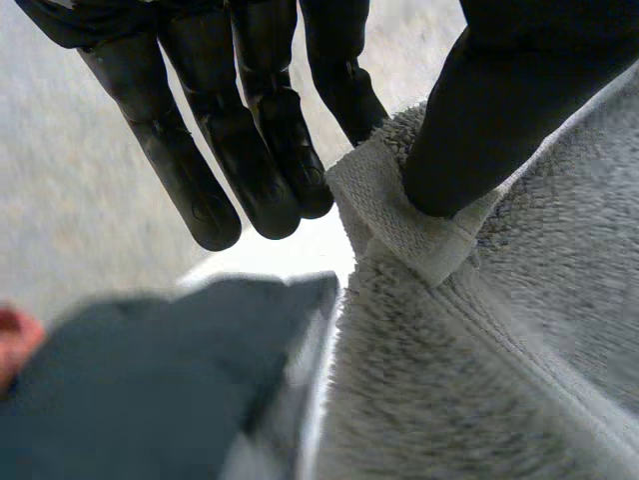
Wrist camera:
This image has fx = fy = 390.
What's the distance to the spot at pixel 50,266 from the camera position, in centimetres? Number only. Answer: 55.8
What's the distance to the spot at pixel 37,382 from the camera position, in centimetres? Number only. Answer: 27.9
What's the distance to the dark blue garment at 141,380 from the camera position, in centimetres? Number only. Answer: 27.5
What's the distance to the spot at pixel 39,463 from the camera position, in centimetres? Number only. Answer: 23.5
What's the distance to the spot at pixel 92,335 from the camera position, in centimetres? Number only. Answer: 30.8
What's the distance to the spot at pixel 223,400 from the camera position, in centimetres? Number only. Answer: 26.3
